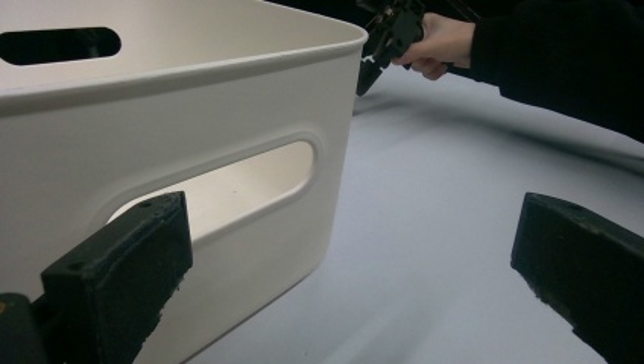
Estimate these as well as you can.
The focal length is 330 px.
1. how far is it point [43, 111] to the bin @ [189, 152]
(Unit: m)
approximately 0.040 meters
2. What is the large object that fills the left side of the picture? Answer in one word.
Bin
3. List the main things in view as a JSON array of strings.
["white plastic bin", "black gripper fingers", "person's hand and arm in a black sleeve", "black device held in the hand", "pale flat surface"]
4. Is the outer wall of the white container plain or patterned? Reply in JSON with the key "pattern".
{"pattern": "plain"}
